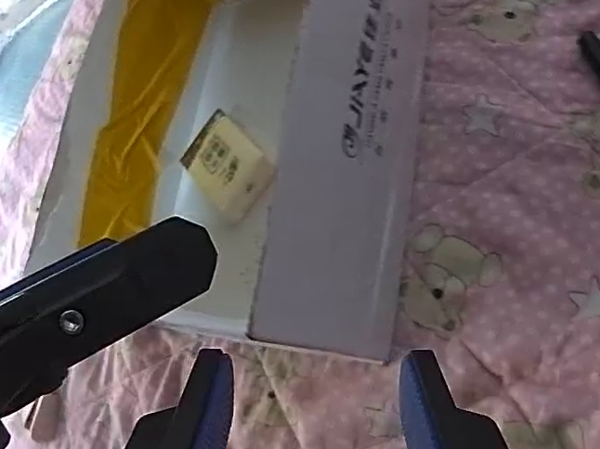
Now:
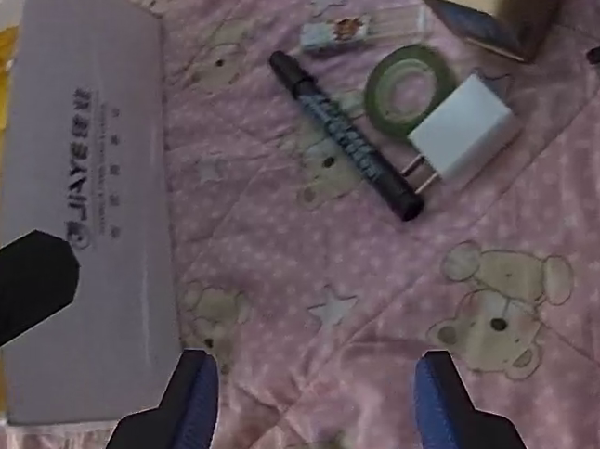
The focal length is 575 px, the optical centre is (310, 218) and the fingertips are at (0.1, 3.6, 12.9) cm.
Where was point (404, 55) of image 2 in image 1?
out of view
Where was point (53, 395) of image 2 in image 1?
[295, 313]
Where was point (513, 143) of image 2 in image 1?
out of view
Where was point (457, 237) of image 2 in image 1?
out of view
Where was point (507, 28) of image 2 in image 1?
out of view
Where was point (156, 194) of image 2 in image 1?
[412, 122]
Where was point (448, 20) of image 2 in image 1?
out of view
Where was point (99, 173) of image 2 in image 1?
[377, 82]
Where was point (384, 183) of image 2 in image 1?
out of view
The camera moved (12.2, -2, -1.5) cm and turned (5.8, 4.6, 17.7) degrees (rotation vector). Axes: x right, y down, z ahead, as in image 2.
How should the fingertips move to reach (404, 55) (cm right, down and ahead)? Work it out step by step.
Same point in image 1: out of view, so can't triangulate
Estimated depth ≈ 27.9 cm
Right of the camera ≈ 4.7 cm
Down from the camera ≈ -8.3 cm
From the fingertips = (right, down, depth) − fingertips = (4.7, -8.3, 27.9) − (0.1, 3.6, 12.9) = (4.6, -11.9, 15.0) cm
Would the fingertips close on that exact spot? no
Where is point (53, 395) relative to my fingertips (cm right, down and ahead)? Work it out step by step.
Same point in image 1: (295, 313)
Lens distortion: too large to triangulate
Estimated depth ≈ 26.2 cm
Right of the camera ≈ -13.1 cm
Down from the camera ≈ 9.0 cm
From the fingertips = (right, down, depth) − fingertips = (-13.1, 9.0, 26.2) − (0.1, 3.6, 12.9) = (-13.2, 5.4, 13.3) cm
Would the fingertips close on that exact spot? no
